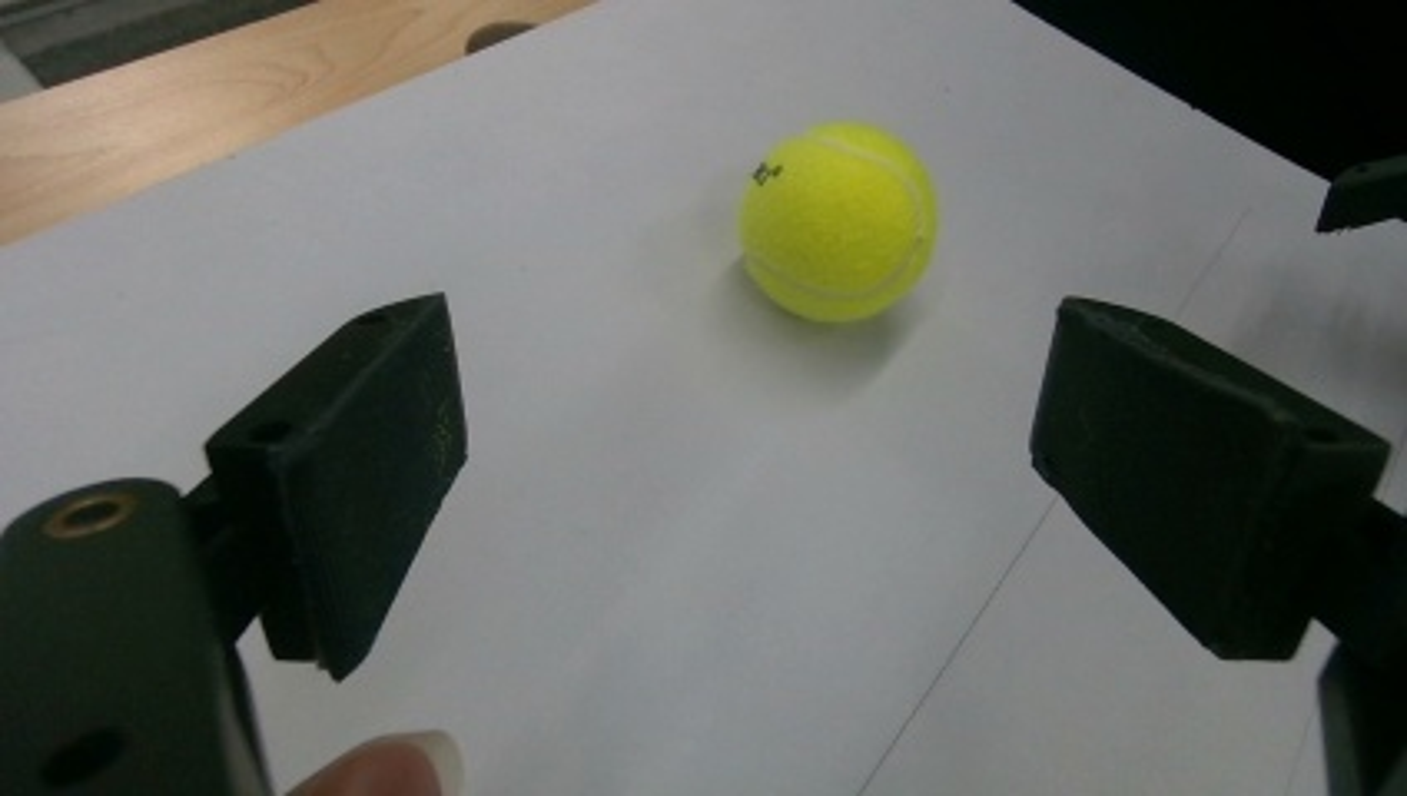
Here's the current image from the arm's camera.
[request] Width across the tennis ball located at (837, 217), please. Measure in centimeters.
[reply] 6.3 cm
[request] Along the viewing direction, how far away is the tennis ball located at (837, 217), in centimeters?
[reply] 21.9 cm
